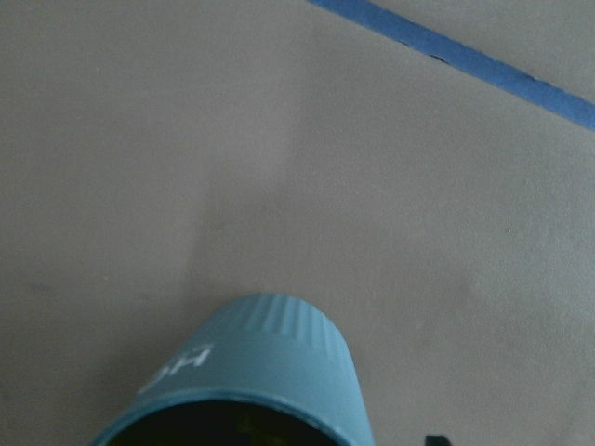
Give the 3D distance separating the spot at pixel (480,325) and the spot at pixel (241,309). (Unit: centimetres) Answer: 10.8 centimetres.
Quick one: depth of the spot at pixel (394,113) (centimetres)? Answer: 18.7 centimetres.
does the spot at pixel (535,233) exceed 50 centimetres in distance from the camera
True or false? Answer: False.
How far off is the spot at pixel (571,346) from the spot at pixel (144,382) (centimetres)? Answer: 19.8 centimetres.
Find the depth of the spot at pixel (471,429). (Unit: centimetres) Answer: 20.0 centimetres.
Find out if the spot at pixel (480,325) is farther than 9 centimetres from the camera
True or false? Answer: True.
